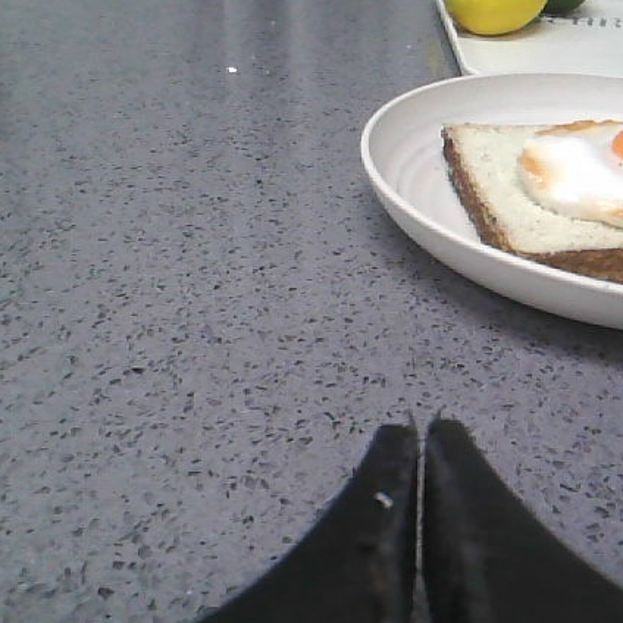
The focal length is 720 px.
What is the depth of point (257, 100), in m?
0.376
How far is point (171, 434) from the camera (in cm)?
18.0
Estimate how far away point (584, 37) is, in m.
0.512
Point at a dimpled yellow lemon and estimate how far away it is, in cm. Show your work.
Position in the image: (484, 8)
Opposite edges: (447, 8), (541, 8)
Span in pixels = 541 - 447 = 94 px
Real span ~ 6.4 cm
Distance = focal length * real span / span in pixels = 720 * 6.4 / 94 = 49.0 cm
